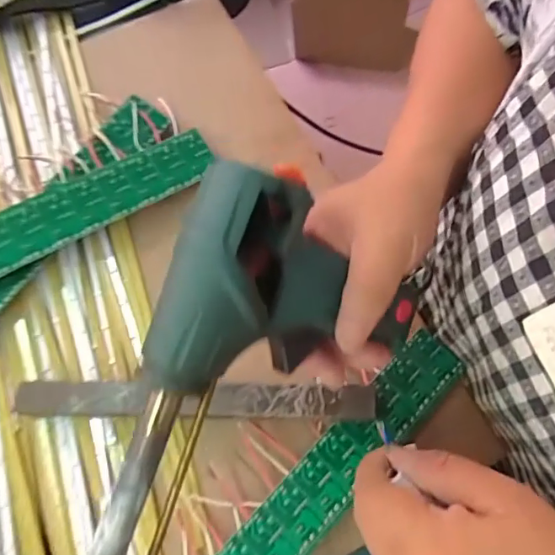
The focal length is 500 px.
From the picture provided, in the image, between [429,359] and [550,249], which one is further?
[429,359]

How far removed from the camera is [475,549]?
19.4 centimetres

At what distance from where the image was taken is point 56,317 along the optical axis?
354 mm

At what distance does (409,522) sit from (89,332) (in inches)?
9.45

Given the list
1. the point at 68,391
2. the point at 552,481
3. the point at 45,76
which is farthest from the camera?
the point at 45,76

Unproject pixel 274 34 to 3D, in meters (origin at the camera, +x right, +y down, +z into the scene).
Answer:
(-0.003, -0.607, 1.273)

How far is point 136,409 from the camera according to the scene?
30.8cm

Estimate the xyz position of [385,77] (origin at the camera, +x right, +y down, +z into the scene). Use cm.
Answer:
(28.5, -51.9, 129.2)

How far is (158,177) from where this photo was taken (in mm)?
368

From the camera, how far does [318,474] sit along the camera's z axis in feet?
0.95

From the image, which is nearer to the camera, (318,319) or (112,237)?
(318,319)

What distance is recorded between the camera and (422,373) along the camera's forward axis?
30.3 cm

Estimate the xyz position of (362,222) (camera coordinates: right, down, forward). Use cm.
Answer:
(4.1, -2.6, 23.3)

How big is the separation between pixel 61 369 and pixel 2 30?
0.29m

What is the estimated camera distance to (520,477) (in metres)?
0.28

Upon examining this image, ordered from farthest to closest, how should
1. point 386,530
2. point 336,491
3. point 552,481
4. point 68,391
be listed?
point 68,391, point 336,491, point 552,481, point 386,530

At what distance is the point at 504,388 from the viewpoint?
0.24 metres

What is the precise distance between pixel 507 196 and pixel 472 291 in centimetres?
5.1

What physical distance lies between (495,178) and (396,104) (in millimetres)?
1102

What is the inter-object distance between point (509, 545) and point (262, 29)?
1.27 meters

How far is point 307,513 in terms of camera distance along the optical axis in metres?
0.28

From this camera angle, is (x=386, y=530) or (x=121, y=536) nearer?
(x=121, y=536)

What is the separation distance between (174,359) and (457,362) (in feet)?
0.65
